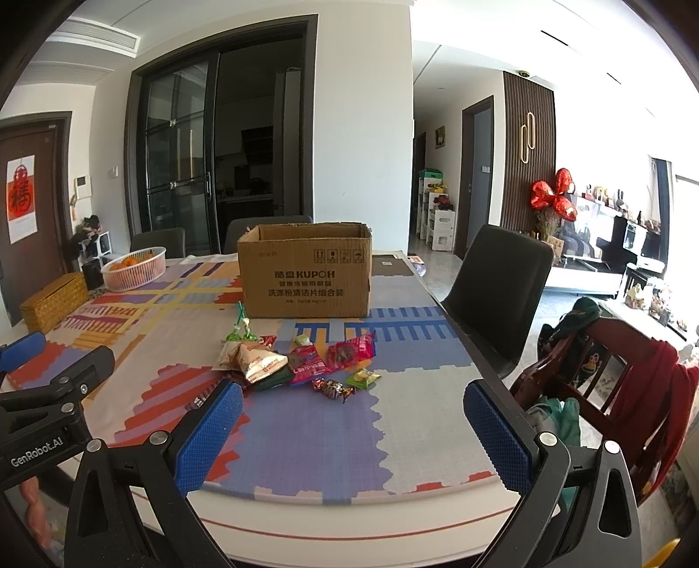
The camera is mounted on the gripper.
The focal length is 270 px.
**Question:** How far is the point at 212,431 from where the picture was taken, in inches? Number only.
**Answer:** 3.0

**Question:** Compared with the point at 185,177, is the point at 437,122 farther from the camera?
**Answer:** yes

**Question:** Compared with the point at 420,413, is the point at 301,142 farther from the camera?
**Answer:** yes

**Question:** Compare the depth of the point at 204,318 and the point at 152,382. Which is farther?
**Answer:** point at 204,318

